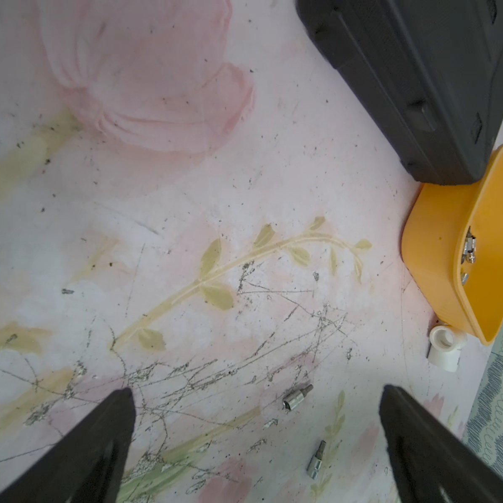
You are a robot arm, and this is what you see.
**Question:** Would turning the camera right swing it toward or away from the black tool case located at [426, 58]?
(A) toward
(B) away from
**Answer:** (A) toward

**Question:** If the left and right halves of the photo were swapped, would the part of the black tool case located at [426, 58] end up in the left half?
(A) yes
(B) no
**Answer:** (A) yes

